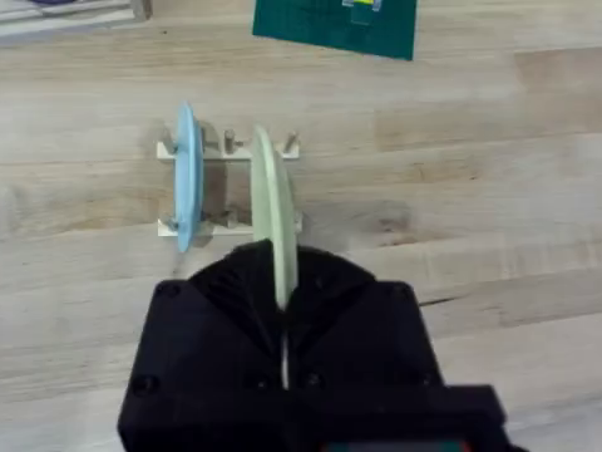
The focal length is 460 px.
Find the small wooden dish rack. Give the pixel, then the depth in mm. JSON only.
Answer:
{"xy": [230, 151], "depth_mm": 398}

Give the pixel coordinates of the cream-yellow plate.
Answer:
[271, 207]

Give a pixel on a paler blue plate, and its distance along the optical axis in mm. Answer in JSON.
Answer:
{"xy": [188, 176], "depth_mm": 303}

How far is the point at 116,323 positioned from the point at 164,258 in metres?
0.07

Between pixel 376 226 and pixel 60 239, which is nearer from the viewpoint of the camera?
pixel 60 239

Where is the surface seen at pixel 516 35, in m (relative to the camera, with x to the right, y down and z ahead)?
(0.224, -0.199, 0.486)

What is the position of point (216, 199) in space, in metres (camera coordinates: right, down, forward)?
(-0.077, -0.025, 0.414)

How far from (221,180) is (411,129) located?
19.3 centimetres

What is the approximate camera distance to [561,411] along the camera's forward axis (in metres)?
0.46

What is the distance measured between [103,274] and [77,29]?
0.22 m

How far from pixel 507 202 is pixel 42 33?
1.524 ft

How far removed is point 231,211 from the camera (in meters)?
0.41

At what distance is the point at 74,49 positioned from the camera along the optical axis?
0.40 metres

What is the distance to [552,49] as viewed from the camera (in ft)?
1.62

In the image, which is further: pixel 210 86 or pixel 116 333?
pixel 210 86

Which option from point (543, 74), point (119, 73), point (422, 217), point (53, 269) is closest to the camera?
point (53, 269)

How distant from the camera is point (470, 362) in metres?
0.44

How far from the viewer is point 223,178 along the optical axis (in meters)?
0.42

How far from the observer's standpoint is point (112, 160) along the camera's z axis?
401mm

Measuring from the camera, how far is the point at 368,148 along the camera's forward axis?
44.5cm
